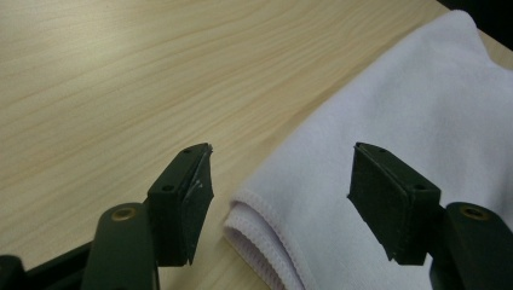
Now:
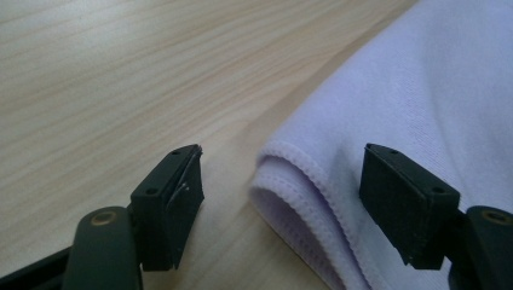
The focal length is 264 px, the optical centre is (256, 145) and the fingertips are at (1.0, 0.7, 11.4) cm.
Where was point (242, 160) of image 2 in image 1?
[219, 202]
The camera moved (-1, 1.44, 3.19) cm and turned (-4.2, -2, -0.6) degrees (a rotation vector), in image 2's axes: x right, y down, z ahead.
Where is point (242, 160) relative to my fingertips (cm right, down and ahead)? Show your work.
In image 1: (219, 202)
Lens distortion: small
Without the rotation = (219, 202) rotated by (4.2, 2, 0.6) degrees = (228, 181)
Parallax in y = 181 - 160 = 21 px
Pixels from centre = 181 - 145 = 36 px
Depth = (focal length × move down - pixels from centre × move ahead) / parallax = (264 × 1.44 - 36 × 3.19) / 21 = (380.16 - 114.84) / 21 = 265.32 / 21 = 12.6 cm
Right of the camera = (x - centre x) × depth / focal length = (242 - 256) × 12.6 / 264 = -0.7 cm
Down from the camera = (y - centre y) × depth / focal length = (160 - 145) × 12.6 / 264 = 0.7 cm
Offset = (right, down, depth) - fingertips = (-0.7, 0.7, 12.6) - (1.0, 0.7, 11.4) = (-1.7, 0.0, 1.2) cm
Between the fingers? maybe
